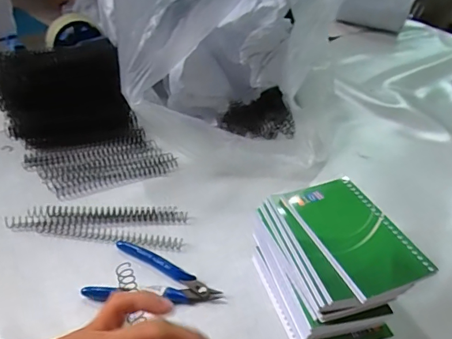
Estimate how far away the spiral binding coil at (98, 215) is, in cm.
48.6
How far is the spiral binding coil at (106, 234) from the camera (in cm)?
46.2
